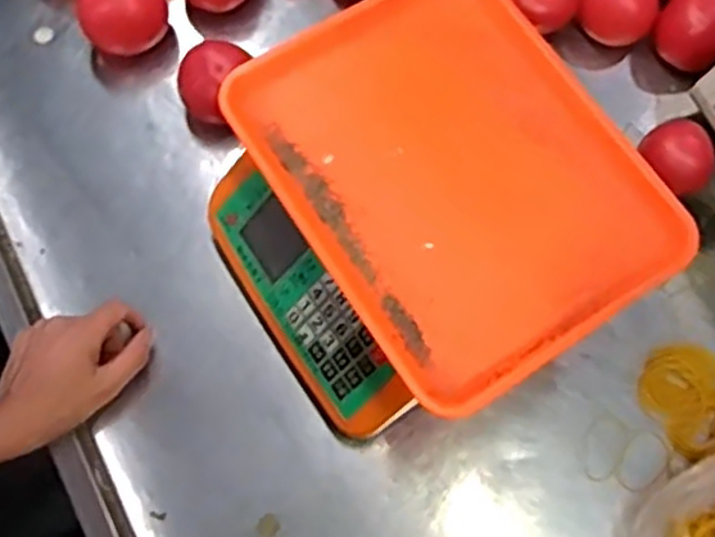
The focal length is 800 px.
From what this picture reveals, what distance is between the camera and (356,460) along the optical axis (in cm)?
62.4

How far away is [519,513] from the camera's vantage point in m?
0.616

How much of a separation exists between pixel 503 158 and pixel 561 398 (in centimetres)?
20.5

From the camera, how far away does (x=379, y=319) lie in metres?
0.536

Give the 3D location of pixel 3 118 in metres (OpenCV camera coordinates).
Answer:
(-0.309, -0.131, 0.715)

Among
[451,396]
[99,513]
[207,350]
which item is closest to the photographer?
[451,396]

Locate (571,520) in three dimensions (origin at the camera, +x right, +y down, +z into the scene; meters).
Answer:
(0.168, 0.198, 0.621)

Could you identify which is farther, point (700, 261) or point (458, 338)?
point (700, 261)

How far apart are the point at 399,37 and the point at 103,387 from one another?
0.341m

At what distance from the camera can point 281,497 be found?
61.8 cm

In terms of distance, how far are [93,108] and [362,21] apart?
0.868ft

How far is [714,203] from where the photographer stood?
70.3cm

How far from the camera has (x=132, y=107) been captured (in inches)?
28.47

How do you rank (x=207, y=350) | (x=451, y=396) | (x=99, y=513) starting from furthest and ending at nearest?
(x=207, y=350)
(x=99, y=513)
(x=451, y=396)

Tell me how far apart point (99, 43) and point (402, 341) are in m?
0.398

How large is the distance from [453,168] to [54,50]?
40.1 cm

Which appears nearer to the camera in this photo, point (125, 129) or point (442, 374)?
point (442, 374)

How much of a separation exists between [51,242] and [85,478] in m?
0.200

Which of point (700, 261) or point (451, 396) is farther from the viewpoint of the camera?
point (700, 261)

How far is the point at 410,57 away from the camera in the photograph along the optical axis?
0.602 meters

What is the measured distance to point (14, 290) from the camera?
0.647 meters

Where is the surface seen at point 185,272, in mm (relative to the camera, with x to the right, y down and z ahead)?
(-143, 4, 677)

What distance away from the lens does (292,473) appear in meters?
0.624
